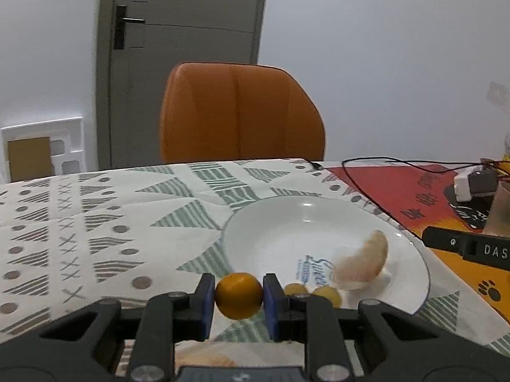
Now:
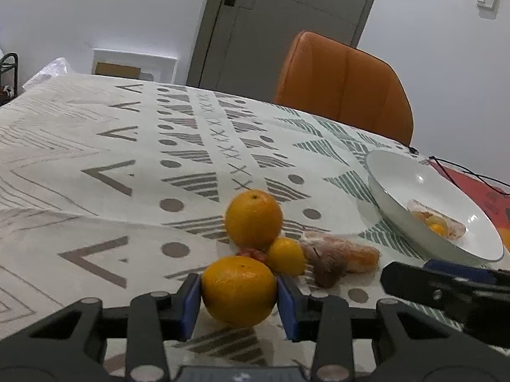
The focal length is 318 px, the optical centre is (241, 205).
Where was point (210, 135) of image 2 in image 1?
[58, 246]
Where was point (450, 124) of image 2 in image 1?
[369, 109]
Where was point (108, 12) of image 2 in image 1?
[5, 87]
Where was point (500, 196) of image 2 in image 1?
[437, 177]
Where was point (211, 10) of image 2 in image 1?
[103, 59]
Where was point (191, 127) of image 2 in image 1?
[42, 240]
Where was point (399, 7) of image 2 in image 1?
[291, 1]
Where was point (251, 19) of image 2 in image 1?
[145, 57]
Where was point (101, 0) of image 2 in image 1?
out of view
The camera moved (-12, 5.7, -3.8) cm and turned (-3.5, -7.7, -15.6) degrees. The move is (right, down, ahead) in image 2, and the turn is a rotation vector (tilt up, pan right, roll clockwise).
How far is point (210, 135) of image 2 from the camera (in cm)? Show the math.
Match in image 1: (58, 246)
Lens distortion: too large to triangulate
Depth by eye ≈ 35.8 cm
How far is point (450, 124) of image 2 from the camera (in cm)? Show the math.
Match in image 1: (369, 109)
Lens distortion: too large to triangulate
Depth by eye ≈ 99.7 cm
